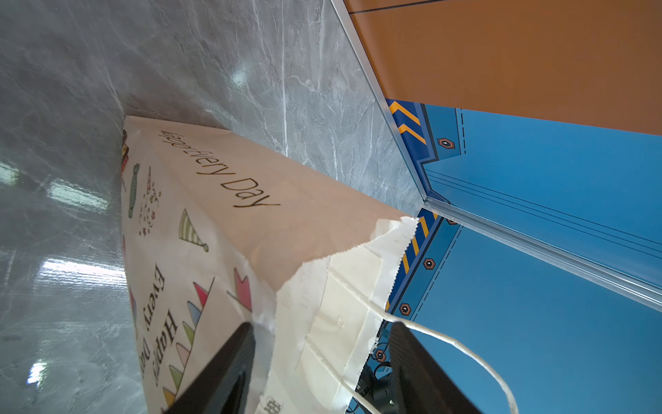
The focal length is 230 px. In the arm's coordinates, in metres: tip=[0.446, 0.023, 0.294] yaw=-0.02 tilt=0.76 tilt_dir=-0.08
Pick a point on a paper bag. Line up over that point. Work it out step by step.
Paper bag: pixel (201, 236)
Spot straight below the gripper: (160, 159)
Error right in the image ≈ -0.020 m, ignoring height (the point only appears right of the landing spot because of the viewpoint)
Error up in the image ≈ 0.021 m, ignoring height (the point only appears below the landing spot because of the viewpoint)
Image right, in the arm's axes = (cos(yaw), sin(yaw)) = (cos(-0.02), sin(-0.02)) = (1.000, -0.020)
Image up, in the arm's axes = (-sin(yaw), cos(yaw)) = (0.020, 1.000)
Move = error right × image right + error up × image up = -0.020 × (1.000, -0.020) + 0.021 × (0.020, 1.000) = (-0.020, 0.021) m
Target = tip + move = (0.446, 0.023) + (-0.020, 0.021) = (0.426, 0.044) m
Length of the move = √((-0.020)² + 0.021²) = 0.029 m
Lined up before the move (within 0.02 m)? 0.029 ≥ 0.02, so no
